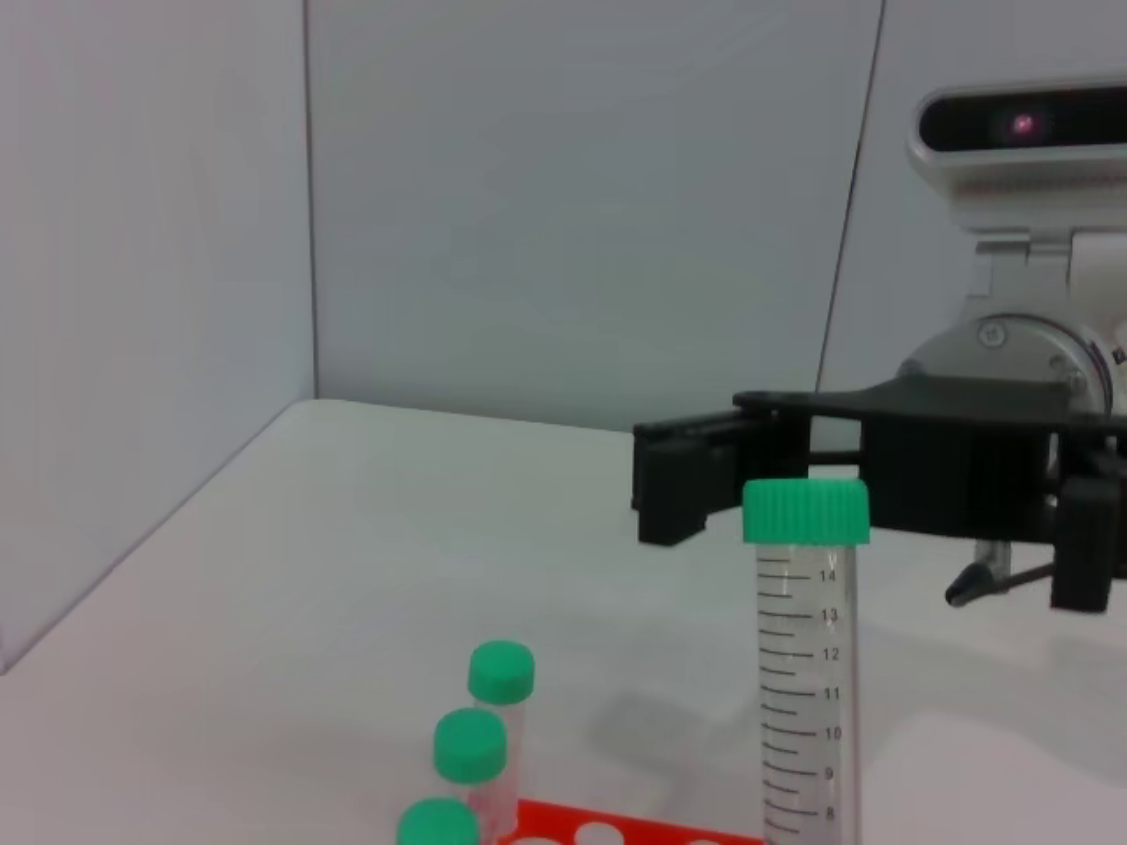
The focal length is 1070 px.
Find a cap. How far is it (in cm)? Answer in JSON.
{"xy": [502, 668], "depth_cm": 33.4}
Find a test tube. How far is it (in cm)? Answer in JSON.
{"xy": [471, 749], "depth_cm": 29.9}
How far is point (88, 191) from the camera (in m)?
0.505
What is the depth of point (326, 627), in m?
0.544
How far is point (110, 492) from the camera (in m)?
0.563
